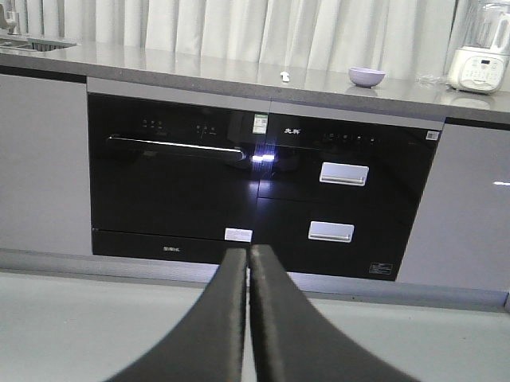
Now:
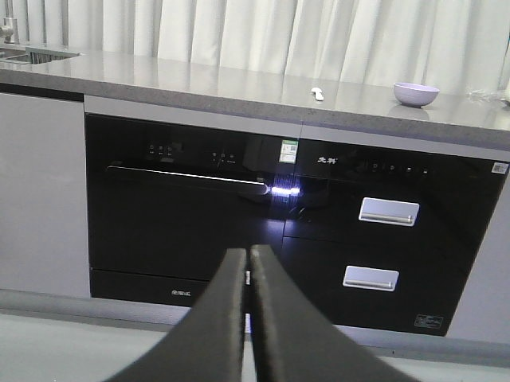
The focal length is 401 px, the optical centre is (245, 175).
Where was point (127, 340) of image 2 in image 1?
[125, 291]
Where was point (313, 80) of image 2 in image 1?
[284, 68]
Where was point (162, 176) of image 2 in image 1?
[155, 145]
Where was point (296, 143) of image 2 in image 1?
[266, 117]
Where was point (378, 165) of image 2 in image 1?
[334, 134]
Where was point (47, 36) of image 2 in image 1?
[45, 29]
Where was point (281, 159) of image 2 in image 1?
[254, 130]
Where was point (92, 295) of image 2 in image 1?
[94, 253]
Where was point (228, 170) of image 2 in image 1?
[209, 140]
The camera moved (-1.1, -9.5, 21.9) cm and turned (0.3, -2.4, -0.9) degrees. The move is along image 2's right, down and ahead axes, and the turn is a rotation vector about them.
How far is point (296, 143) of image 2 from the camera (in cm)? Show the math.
Same point in image 1: (266, 117)
Lens distortion: small
Without the rotation = (266, 117) rotated by (-0.3, 2.4, 0.9) degrees = (284, 119)
Disparity in y = 119 − 143 = -24 px
Pixels from centre = 119 − 175 = -56 px
Depth = (focal length × move down − pixels from centre × move ahead) / disparity = (401 × (-9.5) − (-56) × 21.9) / (-24) = (-3809.5 − (-1226.4)) / (-24) = -2583.1 / (-24) = 107.6 cm
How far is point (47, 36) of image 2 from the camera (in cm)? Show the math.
Same point in image 1: (45, 29)
Lens distortion: small
Without the rotation = (45, 29) rotated by (-0.3, 2.4, 0.9) degrees = (68, 31)
Disparity in x = 68 − 47 = 21 px
Pixels from centre = 68 − 245 = -177 px
Depth = (focal length × move right − pixels from centre × move ahead) / disparity = (401 × (-1.1) − (-177) × 21.9) / 21 = (-441.1 − (-3876.3)) / 21 = 3435.2 / 21 = 163.6 cm
